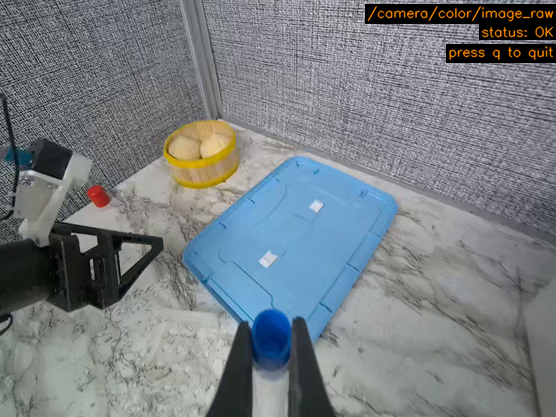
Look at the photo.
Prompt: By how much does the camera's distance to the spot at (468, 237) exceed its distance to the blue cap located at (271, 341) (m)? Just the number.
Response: 0.334

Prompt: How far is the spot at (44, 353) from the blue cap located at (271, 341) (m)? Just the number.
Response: 0.426

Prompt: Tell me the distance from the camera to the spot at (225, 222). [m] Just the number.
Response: 0.462

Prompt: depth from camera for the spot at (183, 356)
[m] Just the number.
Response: 0.329

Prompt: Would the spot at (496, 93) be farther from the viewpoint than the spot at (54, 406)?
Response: Yep.

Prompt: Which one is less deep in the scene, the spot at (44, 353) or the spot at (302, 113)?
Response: spot at (44, 353)

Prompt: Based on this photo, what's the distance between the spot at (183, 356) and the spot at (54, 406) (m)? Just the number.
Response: 0.155

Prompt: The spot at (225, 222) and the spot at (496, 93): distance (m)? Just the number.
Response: 0.473

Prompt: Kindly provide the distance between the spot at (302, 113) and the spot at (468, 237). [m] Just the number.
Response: 0.407

